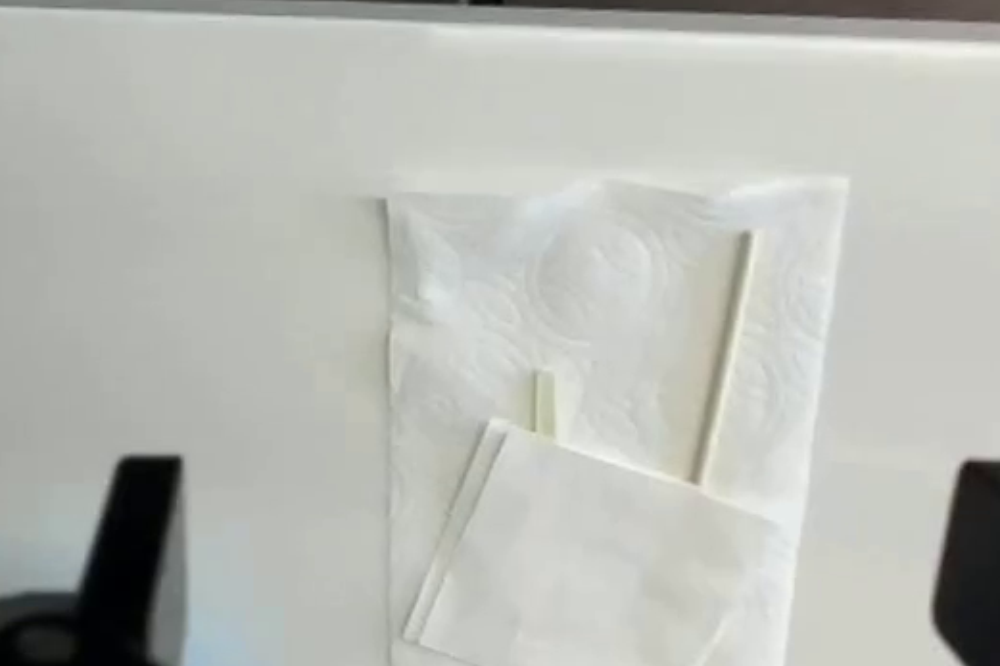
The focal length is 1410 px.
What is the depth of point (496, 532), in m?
0.621
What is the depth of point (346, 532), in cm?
64.0
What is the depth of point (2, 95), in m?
0.585
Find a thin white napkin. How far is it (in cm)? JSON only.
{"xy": [603, 565], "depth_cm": 61.9}
